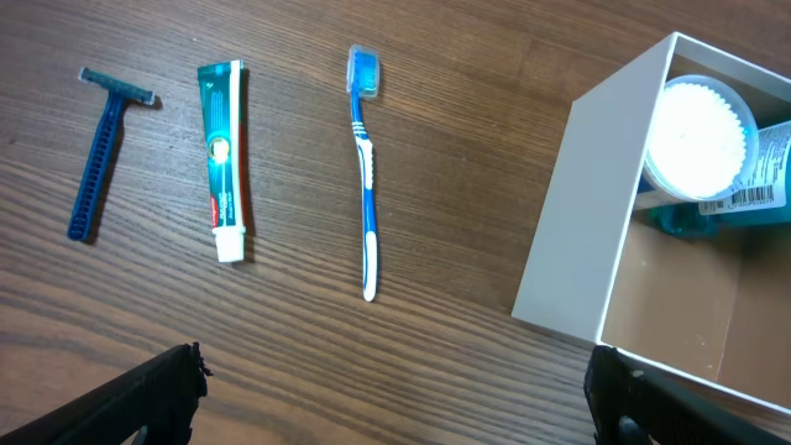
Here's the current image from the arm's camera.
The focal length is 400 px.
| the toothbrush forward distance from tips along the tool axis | 253 mm. |
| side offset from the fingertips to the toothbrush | Left by 23 mm. |
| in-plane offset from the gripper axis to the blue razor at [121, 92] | Left by 190 mm, up by 33 mm. |
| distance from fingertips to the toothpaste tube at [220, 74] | 267 mm. |
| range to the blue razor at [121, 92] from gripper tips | 291 mm. |
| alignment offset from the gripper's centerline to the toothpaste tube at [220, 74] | Left by 125 mm, up by 42 mm. |
